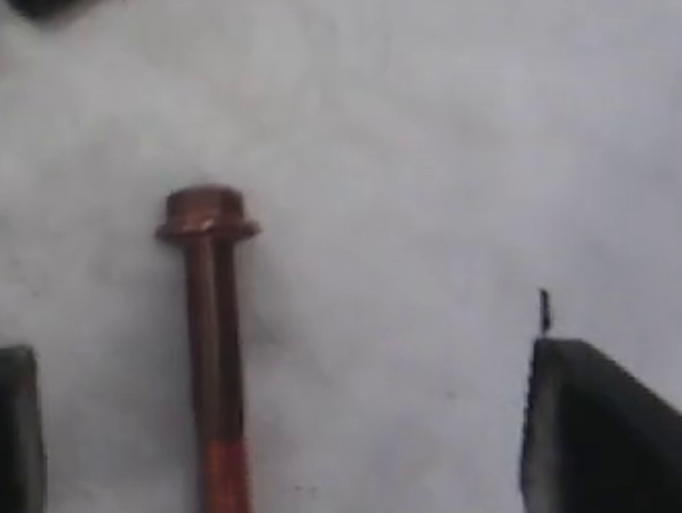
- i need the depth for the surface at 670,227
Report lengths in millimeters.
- 232 millimeters.
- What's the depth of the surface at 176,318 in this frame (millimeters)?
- 188 millimeters.
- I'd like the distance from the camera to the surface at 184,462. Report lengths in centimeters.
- 18.5 centimeters.
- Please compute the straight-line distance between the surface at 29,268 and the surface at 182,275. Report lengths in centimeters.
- 2.8 centimeters.
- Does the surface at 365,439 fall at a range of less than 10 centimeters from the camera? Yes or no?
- No.
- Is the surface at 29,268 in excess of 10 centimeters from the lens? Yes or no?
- Yes.
